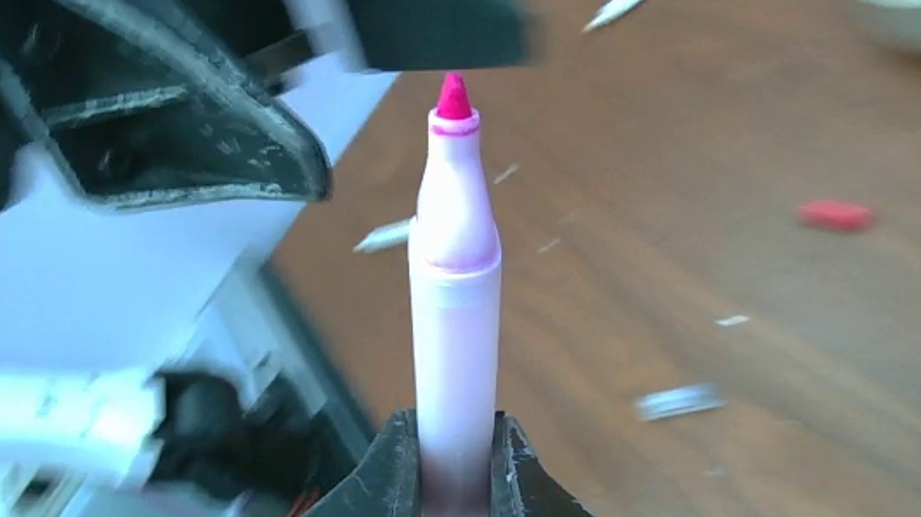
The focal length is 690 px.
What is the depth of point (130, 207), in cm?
17.2
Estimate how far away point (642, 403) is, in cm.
41.1
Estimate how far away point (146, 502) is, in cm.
72.7
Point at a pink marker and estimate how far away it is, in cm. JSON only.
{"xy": [453, 236], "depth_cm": 10.0}
